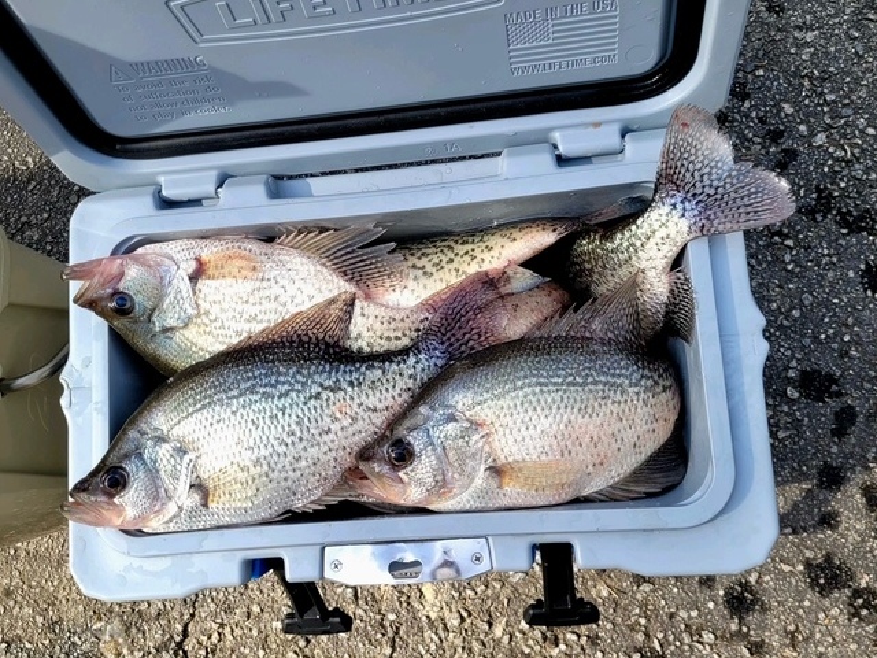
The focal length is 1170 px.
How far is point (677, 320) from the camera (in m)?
0.741
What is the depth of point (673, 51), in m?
0.712
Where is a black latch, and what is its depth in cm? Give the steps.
Position in the image: (559, 592)
Endpoints: (552, 544), (563, 625)
Apparent size = sqrt((563 - 552)^2 + (625 - 544)^2) = 82 px
Physical size: about 5.1 cm
Depth = focal length * physical size / apparent size = 1170 * 5.1 / 82 = 72.8 cm
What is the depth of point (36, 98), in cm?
72.2
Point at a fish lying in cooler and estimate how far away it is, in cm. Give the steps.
Position in the image: (295, 280)
Endpoints: (81, 305), (620, 210)
Apparent size = sqrt((620 - 81)^2 + (305 - 210)^2) = 547 px
Physical size: about 35.8 cm
Depth = focal length * physical size / apparent size = 1170 * 35.8 / 547 = 76.6 cm
